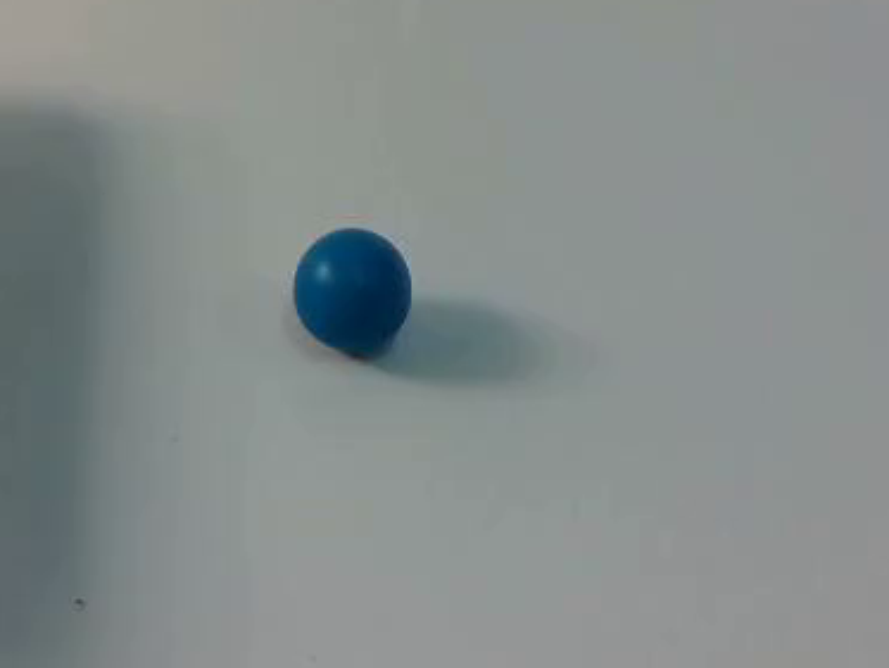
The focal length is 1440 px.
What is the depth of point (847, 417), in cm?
52.0
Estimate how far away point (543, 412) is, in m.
0.52
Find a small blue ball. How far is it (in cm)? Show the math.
Position in the image: (352, 291)
Edges: (324, 346), (380, 235)
Size in the image = sqrt((380 - 324)^2 + (346 - 235)^2) = 124 px
Real size ≈ 4.4 cm
Depth = focal length * real size / size in the image = 1440 * 4.4 / 124 = 51.1 cm
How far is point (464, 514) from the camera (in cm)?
48.8
